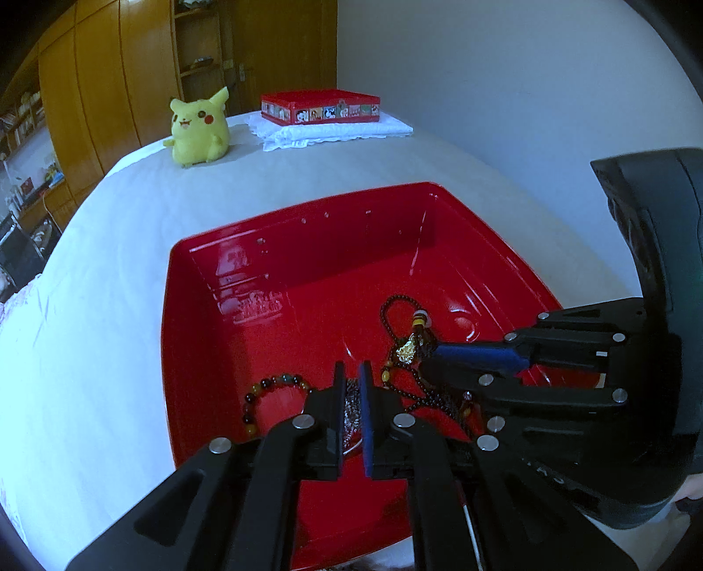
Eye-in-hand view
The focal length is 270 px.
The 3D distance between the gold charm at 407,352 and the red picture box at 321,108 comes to 558 millimetres.
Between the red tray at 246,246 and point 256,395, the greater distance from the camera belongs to the red tray at 246,246.
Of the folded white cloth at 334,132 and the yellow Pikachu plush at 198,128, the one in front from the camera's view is the yellow Pikachu plush.
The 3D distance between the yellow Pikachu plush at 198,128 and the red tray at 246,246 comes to 375 millimetres.
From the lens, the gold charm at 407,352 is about 193 millimetres away.
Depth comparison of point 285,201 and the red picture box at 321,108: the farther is the red picture box at 321,108.
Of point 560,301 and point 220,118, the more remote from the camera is point 220,118.
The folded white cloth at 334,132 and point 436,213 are 373 millimetres apart.
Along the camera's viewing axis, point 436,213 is 256 millimetres out.
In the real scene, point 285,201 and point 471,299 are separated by 259 millimetres, point to point.
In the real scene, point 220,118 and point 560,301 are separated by 634 millimetres, point to point.
